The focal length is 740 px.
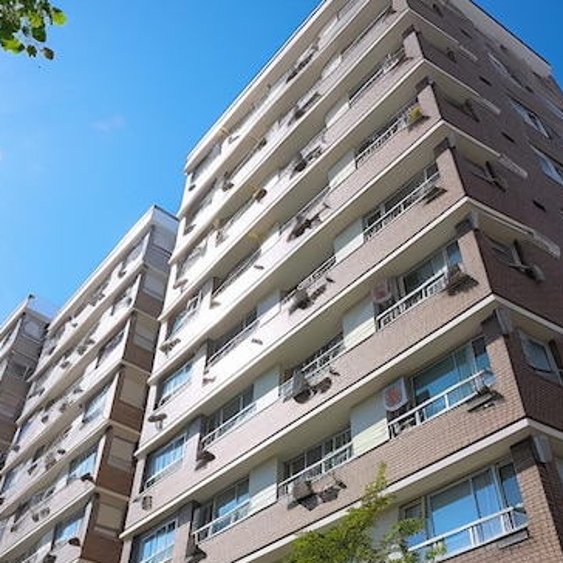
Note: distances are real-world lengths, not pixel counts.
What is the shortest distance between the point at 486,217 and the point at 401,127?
519cm

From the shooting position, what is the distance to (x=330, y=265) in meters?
21.5

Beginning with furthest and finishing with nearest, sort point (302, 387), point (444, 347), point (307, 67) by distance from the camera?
1. point (307, 67)
2. point (302, 387)
3. point (444, 347)

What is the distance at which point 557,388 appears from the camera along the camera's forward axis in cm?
1383

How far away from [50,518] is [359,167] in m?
17.3

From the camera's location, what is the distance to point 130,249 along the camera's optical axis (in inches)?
1477

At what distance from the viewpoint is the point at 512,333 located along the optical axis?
14.1 meters

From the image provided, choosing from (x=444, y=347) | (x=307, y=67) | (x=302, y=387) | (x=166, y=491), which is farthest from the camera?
(x=307, y=67)

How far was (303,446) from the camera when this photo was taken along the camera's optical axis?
18484 millimetres

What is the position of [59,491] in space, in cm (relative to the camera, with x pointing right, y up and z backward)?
(-876, -826, -2816)

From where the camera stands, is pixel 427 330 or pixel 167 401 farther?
pixel 167 401

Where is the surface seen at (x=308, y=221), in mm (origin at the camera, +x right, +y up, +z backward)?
(789, 1749, -22119)

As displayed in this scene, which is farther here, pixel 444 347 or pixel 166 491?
pixel 166 491

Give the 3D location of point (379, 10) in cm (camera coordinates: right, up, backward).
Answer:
(335, 931, -2627)

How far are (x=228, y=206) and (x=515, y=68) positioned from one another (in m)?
12.8

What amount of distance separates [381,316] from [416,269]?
4.56 feet

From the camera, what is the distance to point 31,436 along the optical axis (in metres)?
35.0

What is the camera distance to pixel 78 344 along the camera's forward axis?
3720cm

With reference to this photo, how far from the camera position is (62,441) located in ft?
103

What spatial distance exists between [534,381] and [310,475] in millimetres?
6275

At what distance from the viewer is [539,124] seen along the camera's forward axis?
26310mm

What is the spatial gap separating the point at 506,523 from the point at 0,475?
3076 centimetres

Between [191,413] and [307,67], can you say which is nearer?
[191,413]
